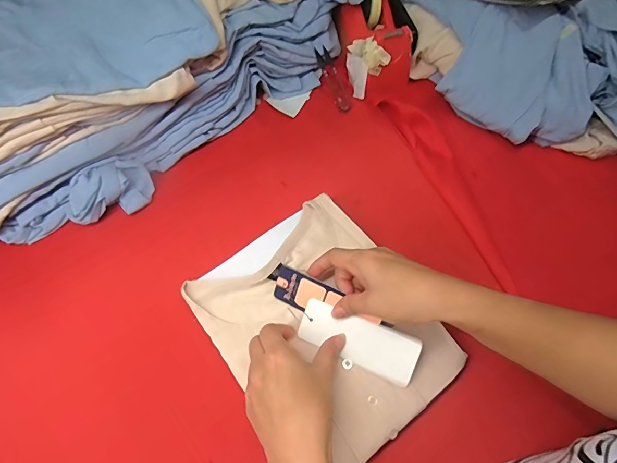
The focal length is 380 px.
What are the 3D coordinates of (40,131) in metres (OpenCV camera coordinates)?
(-0.306, -0.114, 0.432)

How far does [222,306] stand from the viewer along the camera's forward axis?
41.8 cm

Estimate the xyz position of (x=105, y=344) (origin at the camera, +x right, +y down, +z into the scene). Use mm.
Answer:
(-244, 136, 454)

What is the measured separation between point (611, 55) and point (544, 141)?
0.421 ft

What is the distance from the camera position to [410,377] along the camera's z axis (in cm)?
36.1

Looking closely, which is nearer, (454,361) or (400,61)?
(454,361)

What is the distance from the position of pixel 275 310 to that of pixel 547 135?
0.432 m

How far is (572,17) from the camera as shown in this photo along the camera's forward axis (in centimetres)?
50.1

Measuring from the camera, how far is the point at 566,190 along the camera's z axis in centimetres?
47.8

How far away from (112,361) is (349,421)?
11.34 inches

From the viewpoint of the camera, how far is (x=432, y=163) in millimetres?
516

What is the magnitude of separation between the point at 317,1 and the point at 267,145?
0.211 meters

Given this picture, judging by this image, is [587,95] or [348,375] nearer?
[348,375]

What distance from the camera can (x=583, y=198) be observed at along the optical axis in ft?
1.526

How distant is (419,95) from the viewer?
541 mm

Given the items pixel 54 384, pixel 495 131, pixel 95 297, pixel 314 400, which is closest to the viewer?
pixel 314 400

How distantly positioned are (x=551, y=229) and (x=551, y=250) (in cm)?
2.8

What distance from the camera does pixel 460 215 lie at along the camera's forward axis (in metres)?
0.483

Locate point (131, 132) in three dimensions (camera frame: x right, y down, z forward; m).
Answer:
(-0.230, -0.128, 0.491)

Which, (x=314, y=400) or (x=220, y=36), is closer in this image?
(x=314, y=400)

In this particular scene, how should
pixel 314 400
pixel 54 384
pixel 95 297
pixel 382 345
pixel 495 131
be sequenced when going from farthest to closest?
pixel 495 131 → pixel 95 297 → pixel 54 384 → pixel 382 345 → pixel 314 400

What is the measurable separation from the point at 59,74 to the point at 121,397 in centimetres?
37.8

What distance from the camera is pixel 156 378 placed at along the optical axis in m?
0.461
